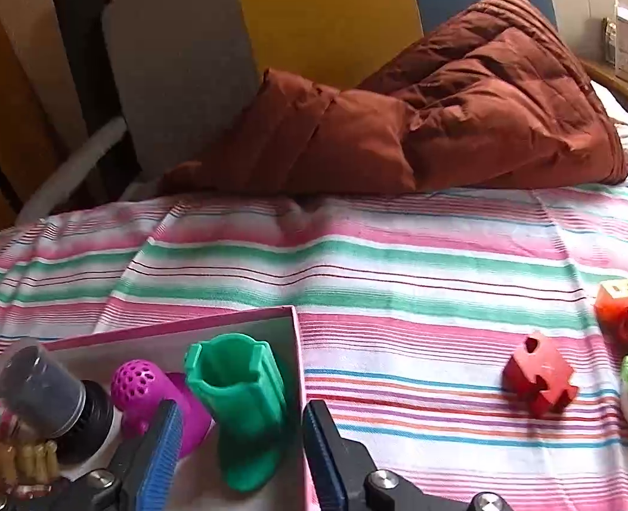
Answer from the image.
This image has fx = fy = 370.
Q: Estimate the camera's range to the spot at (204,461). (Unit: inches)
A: About 6.0 inches.
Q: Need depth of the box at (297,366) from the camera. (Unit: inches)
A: About 6.6 inches.
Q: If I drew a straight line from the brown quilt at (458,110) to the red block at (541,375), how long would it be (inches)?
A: About 9.2 inches.
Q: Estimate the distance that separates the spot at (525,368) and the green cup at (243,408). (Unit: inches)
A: About 5.7 inches.
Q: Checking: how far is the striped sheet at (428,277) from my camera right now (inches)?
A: About 9.3 inches.
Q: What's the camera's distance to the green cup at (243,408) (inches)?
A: About 5.2 inches.
